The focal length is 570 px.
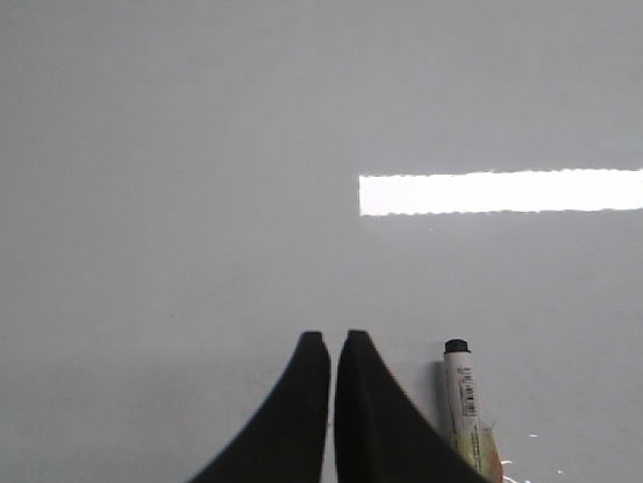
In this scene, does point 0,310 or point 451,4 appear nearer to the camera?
point 0,310

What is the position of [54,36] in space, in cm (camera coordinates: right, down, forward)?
(-19.8, -15.2, 42.6)

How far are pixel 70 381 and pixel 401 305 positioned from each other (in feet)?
0.667

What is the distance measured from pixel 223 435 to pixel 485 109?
0.278 meters

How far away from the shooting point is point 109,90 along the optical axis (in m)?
0.413

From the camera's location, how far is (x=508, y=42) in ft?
1.392

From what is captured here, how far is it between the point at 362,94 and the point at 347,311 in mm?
159

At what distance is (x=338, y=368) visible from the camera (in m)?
0.101

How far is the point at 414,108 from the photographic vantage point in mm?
409

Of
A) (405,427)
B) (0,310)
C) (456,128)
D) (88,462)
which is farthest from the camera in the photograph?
(456,128)

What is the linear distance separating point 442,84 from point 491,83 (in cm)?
3.6

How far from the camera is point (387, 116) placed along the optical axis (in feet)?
1.335

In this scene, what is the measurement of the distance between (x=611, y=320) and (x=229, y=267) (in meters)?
0.245

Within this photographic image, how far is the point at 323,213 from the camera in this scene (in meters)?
0.385

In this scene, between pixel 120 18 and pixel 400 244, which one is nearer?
pixel 400 244

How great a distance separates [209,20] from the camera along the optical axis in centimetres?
43.3

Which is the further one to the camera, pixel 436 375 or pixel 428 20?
pixel 428 20

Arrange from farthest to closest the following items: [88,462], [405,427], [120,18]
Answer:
[120,18], [88,462], [405,427]

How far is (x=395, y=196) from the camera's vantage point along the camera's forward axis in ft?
1.276

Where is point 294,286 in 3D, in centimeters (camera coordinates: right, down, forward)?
(-1.7, 2.9, 36.9)

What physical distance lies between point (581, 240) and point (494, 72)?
0.449 feet

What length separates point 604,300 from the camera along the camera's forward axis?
36.8 cm

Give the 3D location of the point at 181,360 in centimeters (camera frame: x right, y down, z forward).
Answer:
(-8.4, 7.1, 35.4)
